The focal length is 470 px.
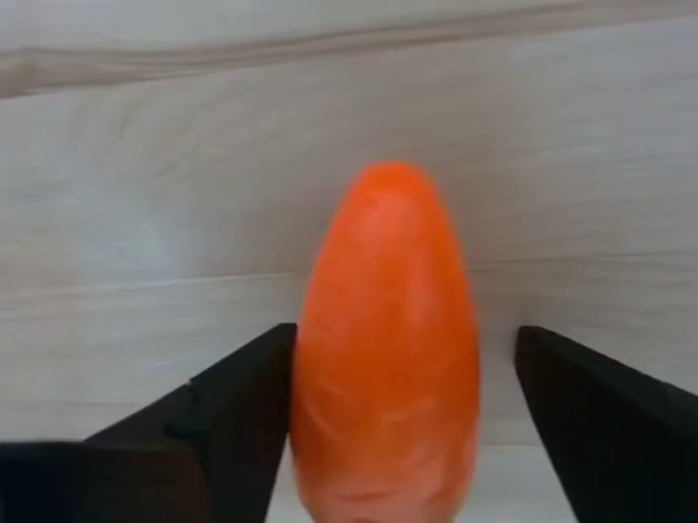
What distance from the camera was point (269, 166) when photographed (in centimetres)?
9.8

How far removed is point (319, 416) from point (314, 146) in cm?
5.2

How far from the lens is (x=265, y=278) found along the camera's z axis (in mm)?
105

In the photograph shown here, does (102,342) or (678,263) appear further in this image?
(102,342)

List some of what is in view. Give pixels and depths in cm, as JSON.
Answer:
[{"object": "orange carrot", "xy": [384, 342], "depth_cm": 7.9}]

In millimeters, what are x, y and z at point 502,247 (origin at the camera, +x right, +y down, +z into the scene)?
(32, -3, 96)

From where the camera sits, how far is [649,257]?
0.299ft

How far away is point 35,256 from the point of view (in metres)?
0.111

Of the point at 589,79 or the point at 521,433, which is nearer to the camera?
the point at 589,79

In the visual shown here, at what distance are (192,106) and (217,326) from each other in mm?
48

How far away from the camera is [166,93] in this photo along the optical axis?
0.320 feet

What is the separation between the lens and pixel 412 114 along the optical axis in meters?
0.092

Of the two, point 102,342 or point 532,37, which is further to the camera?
point 102,342

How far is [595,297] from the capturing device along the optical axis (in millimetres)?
95

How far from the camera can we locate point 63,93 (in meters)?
0.100

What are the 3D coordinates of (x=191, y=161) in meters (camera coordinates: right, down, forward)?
(-0.033, -0.021, 0.100)

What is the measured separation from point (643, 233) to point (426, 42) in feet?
0.185

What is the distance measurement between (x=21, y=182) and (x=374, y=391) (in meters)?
0.090
